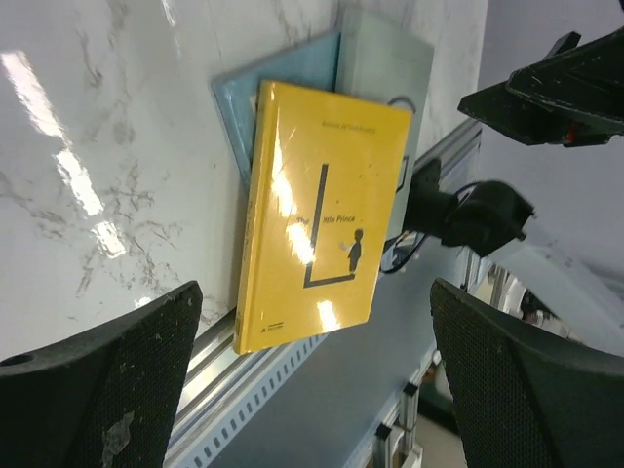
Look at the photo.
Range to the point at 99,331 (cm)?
9.3 cm
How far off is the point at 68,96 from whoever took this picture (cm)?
18.8 cm
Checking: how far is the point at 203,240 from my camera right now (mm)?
282 mm
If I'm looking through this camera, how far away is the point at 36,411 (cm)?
6.2 cm
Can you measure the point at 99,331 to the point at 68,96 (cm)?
15.0 cm
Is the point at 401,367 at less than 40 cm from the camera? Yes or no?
no
